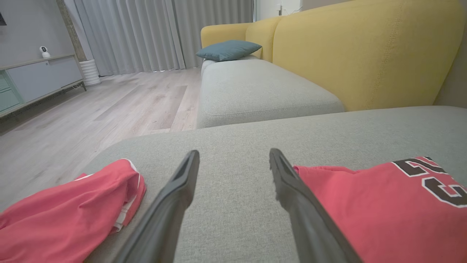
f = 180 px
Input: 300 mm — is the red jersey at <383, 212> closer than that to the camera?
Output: yes
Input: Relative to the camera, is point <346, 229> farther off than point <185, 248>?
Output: no
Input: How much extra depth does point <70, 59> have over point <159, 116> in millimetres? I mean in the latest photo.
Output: 715 mm
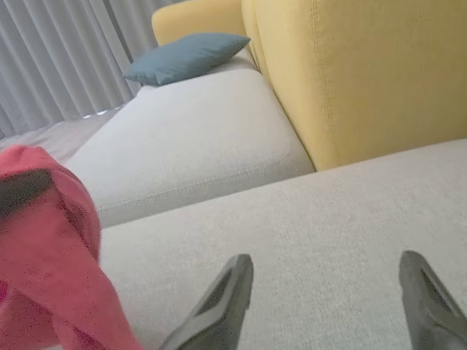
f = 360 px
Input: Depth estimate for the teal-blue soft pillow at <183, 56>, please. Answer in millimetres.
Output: 1740 mm
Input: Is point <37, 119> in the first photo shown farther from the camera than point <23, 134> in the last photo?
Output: no
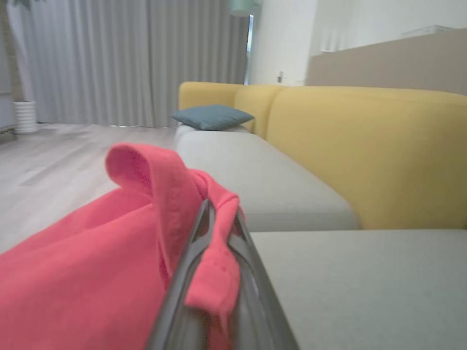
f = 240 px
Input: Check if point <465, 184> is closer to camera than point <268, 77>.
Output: yes
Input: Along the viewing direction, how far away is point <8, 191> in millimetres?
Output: 1274 mm
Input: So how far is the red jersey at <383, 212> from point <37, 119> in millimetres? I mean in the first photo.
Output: 2496 mm
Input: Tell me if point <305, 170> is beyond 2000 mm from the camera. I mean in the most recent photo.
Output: no
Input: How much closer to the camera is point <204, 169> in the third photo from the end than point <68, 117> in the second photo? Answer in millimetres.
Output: 3648 mm
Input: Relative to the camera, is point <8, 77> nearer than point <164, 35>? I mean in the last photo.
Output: yes
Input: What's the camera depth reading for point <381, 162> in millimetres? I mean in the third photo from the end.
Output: 279 mm
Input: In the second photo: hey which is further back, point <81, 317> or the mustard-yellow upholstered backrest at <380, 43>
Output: the mustard-yellow upholstered backrest at <380, 43>
